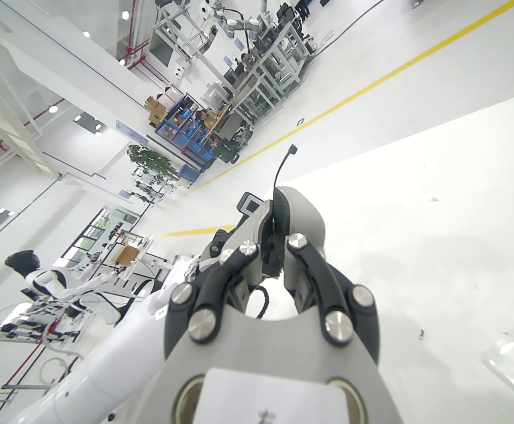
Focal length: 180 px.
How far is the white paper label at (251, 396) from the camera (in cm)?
4.6
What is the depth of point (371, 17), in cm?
274.2
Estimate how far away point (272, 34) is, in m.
3.292
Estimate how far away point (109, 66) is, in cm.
413.1
